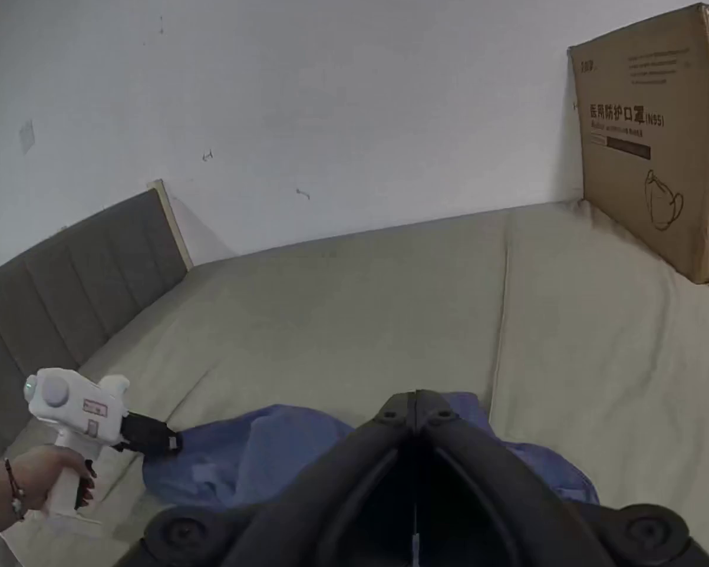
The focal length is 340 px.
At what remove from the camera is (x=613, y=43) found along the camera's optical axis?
0.47m

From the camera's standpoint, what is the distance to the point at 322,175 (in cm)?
106.2

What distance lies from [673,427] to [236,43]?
1.39 m

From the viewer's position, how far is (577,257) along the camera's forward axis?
23.12 inches

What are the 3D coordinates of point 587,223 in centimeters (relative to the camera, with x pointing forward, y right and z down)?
(72.0, 60.4, -15.3)

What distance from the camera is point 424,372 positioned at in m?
0.45

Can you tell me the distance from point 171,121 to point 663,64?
4.868 feet

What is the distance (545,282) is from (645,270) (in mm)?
215

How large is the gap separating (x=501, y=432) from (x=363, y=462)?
317mm

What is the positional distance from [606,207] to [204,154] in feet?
4.42

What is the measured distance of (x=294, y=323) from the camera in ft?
2.20

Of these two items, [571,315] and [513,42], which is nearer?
[571,315]

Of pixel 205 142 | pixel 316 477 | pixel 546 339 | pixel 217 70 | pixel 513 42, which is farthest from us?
pixel 205 142

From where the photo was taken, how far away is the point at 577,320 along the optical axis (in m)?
0.43

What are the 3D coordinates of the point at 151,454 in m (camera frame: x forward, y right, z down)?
(0.379, -0.288, 0.236)

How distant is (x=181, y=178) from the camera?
3.860 ft

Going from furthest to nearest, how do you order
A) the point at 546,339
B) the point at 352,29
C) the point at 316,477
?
the point at 352,29 > the point at 546,339 > the point at 316,477

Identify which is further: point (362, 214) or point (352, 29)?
point (362, 214)

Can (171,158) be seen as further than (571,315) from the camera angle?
Yes

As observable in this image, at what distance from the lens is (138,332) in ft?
2.79

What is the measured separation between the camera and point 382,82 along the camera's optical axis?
884mm

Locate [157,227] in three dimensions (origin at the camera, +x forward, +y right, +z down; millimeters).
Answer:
(1150, -766, -195)

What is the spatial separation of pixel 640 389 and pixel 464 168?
32.64 inches
